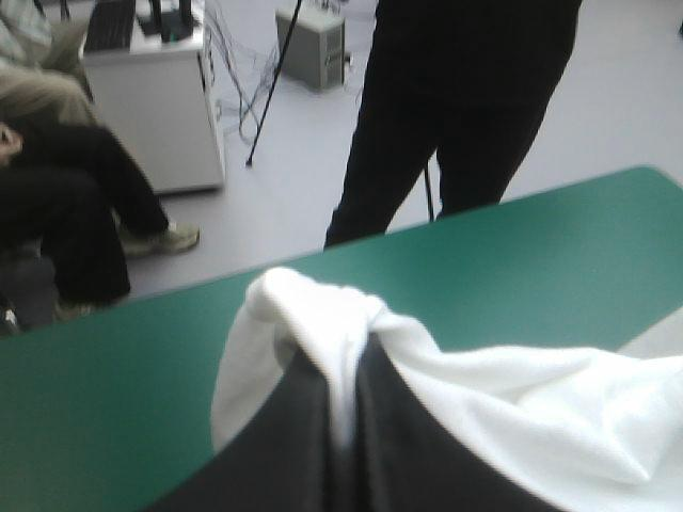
From where the picture was taken, the spot at (618, 131) is about 241 cm away.
Of the spot at (250, 244) and the spot at (167, 481), the one nearer the lens is the spot at (167, 481).
In this image, the depth of the spot at (120, 229) is roughly 188 cm.
The spot at (126, 17) sits deeper in the scene than the spot at (303, 449), by 189 cm.
The estimated depth of the spot at (260, 240) from the camera is 202 cm.
A straight line from the spot at (250, 244) to the spot at (618, 131) would be 173 cm long.
